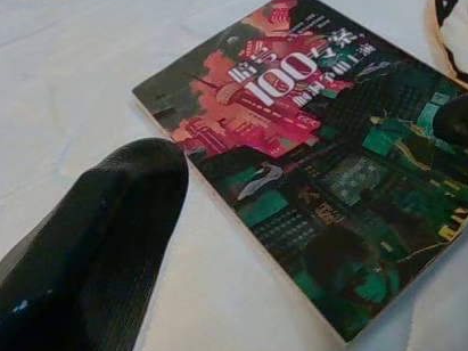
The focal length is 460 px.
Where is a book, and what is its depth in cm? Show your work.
Position in the image: (311, 150)
Edges: (239, 217), (421, 61)
Size in the image = √((421 − 239)² + (217 − 61)²) = 240 px
Real size ≈ 14.1 cm
Distance = focal length × real size ÷ size in the image = 460 × 14.1 ÷ 240 = 27.0 cm
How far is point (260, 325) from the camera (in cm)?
20.8
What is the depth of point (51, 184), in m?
0.270
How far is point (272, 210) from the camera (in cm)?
23.4
